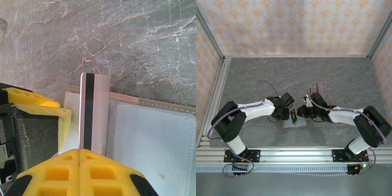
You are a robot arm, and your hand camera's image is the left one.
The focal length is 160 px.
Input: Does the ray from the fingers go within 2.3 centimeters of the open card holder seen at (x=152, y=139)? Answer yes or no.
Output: no
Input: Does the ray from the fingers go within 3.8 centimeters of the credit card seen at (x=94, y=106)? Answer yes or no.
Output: yes
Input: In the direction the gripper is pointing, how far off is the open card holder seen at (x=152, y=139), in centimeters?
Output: approx. 2.2 centimeters
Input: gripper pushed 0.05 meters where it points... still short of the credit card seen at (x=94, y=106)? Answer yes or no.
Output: no
